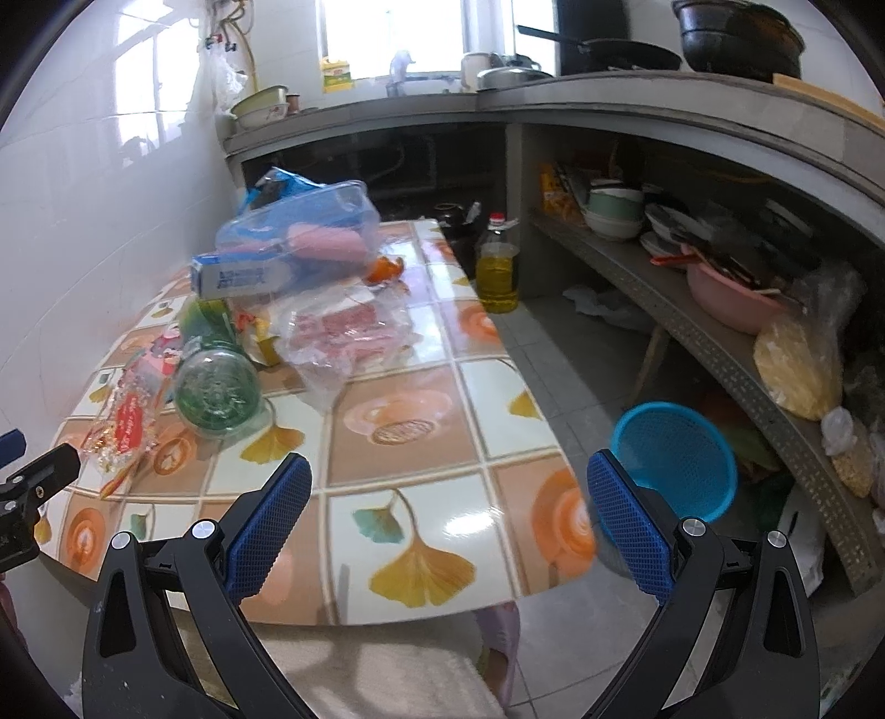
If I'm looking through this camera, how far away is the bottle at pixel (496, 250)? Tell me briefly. The bottle at pixel (496, 250) sits 111.1cm from the camera.
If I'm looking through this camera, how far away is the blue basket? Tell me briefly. The blue basket sits 57.5cm from the camera.
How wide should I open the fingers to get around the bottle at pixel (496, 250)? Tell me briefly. For the bottle at pixel (496, 250), the width is 14.5cm.
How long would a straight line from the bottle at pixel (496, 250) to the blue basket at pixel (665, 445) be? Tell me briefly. The bottle at pixel (496, 250) and the blue basket at pixel (665, 445) are 81.9cm apart.
